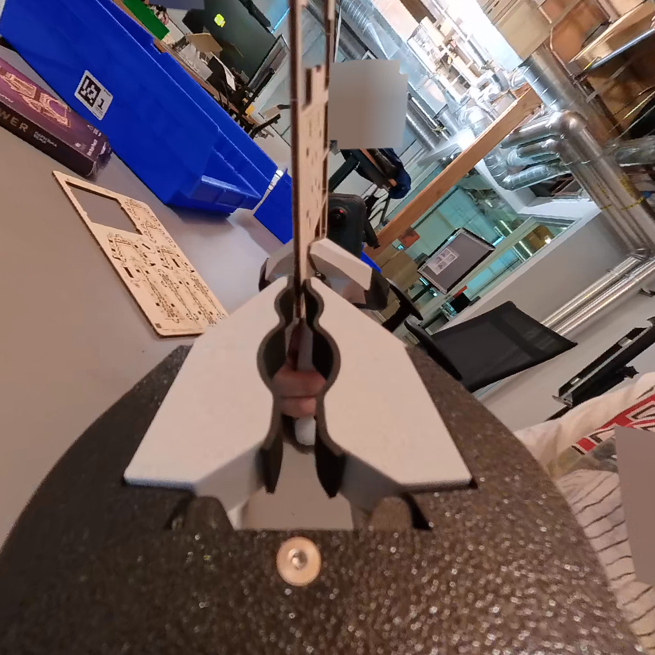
Between point (x=623, y=328) and point (x=485, y=501), the greater distance from the camera belongs to point (x=623, y=328).
The estimated depth of point (x=551, y=533) from the camera is 0.061 meters.
Point (x=63, y=282) lies at roughly 0.191 meters from the camera.
From the viewpoint of this photo, point (x=586, y=248) is 3.879 meters away.
A straight line from point (x=551, y=533) to point (x=581, y=133) would be 3.908 meters long.
A straight line from point (x=586, y=248) to point (x=400, y=374) would be 4.692 meters long.
Point (x=400, y=374) lies at roughly 0.090 meters from the camera.
Between point (x=623, y=328) and point (x=63, y=282), the distance is 4.235 meters.
